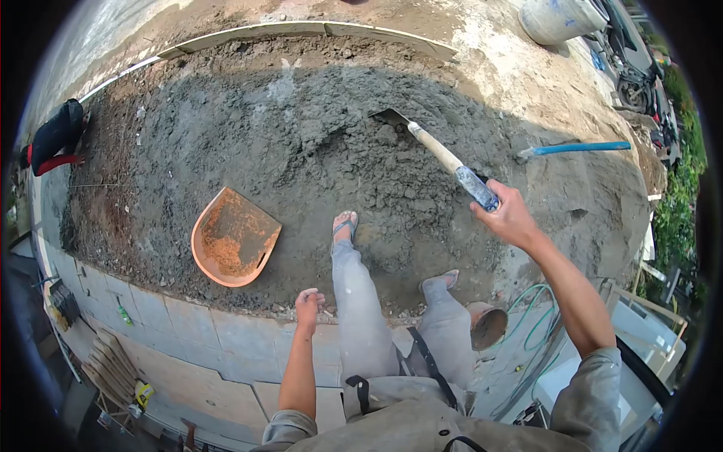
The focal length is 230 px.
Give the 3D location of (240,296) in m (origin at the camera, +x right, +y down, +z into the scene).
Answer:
(-0.677, 0.387, 1.129)

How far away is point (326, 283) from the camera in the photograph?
1.168 meters

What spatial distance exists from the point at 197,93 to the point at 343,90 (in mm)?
838

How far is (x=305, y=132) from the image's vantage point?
3.078 feet

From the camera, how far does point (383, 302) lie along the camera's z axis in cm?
122.0

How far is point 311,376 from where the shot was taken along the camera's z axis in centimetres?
42.4

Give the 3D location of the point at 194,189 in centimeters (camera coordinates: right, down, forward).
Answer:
(-88.9, -20.2, 98.9)

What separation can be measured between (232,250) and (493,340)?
160.5cm

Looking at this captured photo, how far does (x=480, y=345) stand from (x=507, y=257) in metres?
0.582

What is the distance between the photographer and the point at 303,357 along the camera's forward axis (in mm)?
447

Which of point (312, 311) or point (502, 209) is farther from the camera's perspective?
point (312, 311)

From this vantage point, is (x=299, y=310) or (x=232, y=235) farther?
(x=232, y=235)

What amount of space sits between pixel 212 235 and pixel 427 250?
3.734 feet

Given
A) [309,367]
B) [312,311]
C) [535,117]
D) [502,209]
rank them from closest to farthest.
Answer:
[502,209]
[309,367]
[312,311]
[535,117]

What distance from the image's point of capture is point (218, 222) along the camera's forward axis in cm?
102.3

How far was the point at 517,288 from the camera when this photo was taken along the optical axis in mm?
1365

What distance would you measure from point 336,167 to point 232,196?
1.747 ft

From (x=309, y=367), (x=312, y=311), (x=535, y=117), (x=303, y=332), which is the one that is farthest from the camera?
(x=535, y=117)

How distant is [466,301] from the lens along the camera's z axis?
4.219 feet

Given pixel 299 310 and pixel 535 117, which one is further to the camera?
pixel 535 117

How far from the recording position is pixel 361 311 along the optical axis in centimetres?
55.5

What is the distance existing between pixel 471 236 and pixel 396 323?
0.656 meters

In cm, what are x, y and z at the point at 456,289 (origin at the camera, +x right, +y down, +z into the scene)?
(55.9, 37.0, 125.1)
